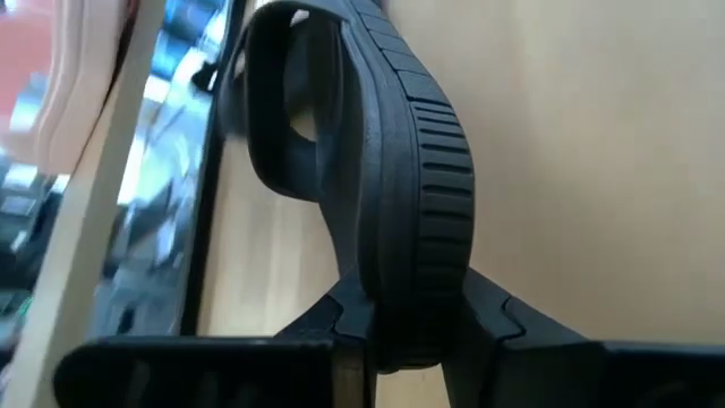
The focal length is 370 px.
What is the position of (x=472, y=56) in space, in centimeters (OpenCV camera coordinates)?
(6.3, -8.9, 21.5)

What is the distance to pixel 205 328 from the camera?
1.235 feet

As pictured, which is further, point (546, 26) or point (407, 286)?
point (546, 26)

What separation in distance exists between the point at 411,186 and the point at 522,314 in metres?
0.033

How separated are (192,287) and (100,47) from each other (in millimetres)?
294

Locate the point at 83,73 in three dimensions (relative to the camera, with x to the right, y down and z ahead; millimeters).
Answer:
(-149, -70, 191)

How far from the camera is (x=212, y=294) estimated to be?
38.5 cm

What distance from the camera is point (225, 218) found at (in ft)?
1.350

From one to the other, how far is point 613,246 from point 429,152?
0.346 ft

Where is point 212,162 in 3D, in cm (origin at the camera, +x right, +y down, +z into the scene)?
(-19.3, -5.6, 46.2)

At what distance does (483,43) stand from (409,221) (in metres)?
0.178

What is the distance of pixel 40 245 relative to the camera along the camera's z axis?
259.6 centimetres

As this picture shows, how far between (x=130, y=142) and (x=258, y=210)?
6.98 inches

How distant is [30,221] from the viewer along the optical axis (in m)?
2.567

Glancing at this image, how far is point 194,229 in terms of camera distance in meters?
0.431

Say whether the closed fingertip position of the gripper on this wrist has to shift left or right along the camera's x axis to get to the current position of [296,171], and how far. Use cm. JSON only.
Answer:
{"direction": "left", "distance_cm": 4.5}

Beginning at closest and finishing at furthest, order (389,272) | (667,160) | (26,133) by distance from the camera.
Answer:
(389,272) → (667,160) → (26,133)

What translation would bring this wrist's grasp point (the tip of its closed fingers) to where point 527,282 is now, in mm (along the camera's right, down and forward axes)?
(61, 14, 51)

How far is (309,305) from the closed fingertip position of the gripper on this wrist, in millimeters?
171

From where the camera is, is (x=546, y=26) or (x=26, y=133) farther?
(x=26, y=133)

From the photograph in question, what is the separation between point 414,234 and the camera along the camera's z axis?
0.077 m

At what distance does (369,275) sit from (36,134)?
272mm

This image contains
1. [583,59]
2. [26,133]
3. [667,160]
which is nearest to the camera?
[667,160]

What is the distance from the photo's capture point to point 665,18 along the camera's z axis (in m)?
0.147

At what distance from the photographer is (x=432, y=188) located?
0.078m

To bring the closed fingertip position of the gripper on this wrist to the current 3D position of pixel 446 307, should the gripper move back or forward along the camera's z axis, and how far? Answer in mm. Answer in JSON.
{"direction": "back", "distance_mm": 33}

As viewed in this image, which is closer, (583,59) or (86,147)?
(583,59)
